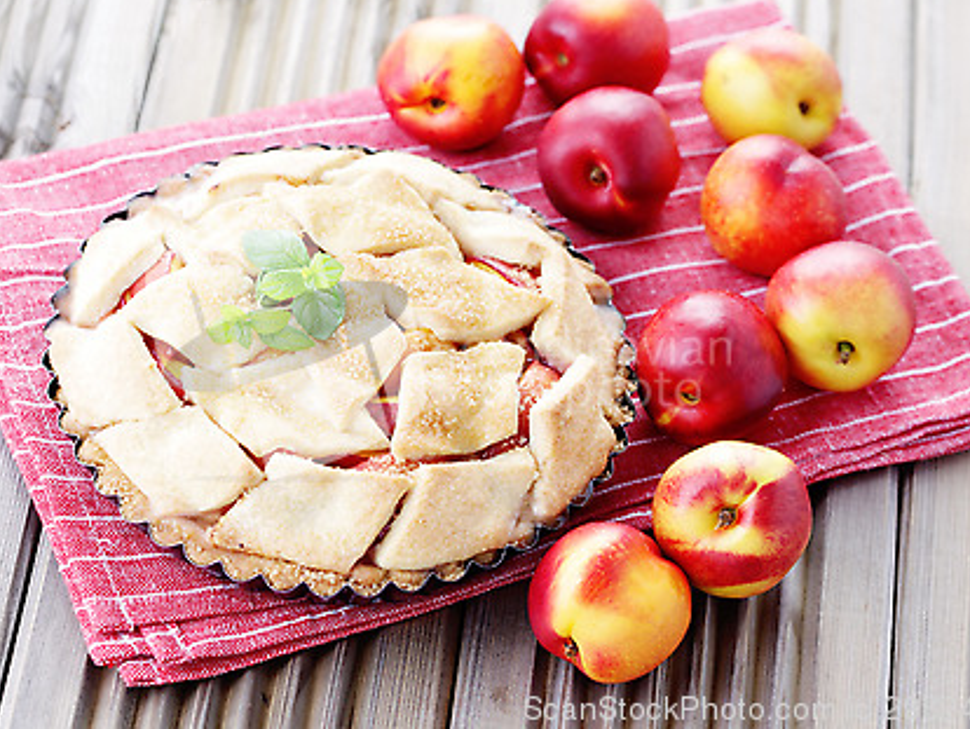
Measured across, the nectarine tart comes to 0.245 m.
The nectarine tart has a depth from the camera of 0.834 m.
